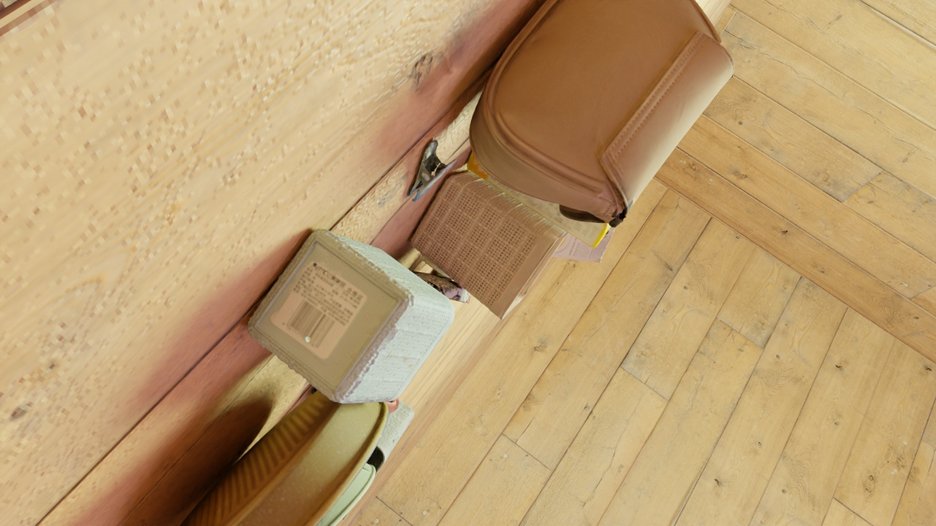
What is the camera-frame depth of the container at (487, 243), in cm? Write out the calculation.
Edges: (431, 201), (535, 276)
True size across the view ~ 11.8 cm
Apparent size = sqrt((535 - 431)**2 + (276 - 201)**2) = 128 px
Focal length ~ 670 px
Depth = focal length * true size / apparent size = 670 * 11.8 / 128 = 61.8 cm
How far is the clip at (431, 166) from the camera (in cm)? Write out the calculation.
Edges: (411, 200), (455, 159)
True size across the view ~ 4.5 cm
Apparent size = sqrt((455 - 411)**2 + (200 - 159)**2) = 60 px
Depth = focal length * true size / apparent size = 670 * 4.5 / 60 = 50.2 cm
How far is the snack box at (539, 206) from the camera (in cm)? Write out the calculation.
Edges: (466, 165), (603, 238)
True size across the view ~ 14.4 cm
Apparent size = sqrt((603 - 466)**2 + (238 - 165)**2) = 155 px
Depth = focal length * true size / apparent size = 670 * 14.4 / 155 = 62.2 cm
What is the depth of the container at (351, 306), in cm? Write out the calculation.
Edges: (283, 270), (419, 369)
True size across the view ~ 11.0 cm
Apparent size = sqrt((419 - 283)**2 + (369 - 270)**2) = 168 px
Depth = focal length * true size / apparent size = 670 * 11.0 / 168 = 43.9 cm
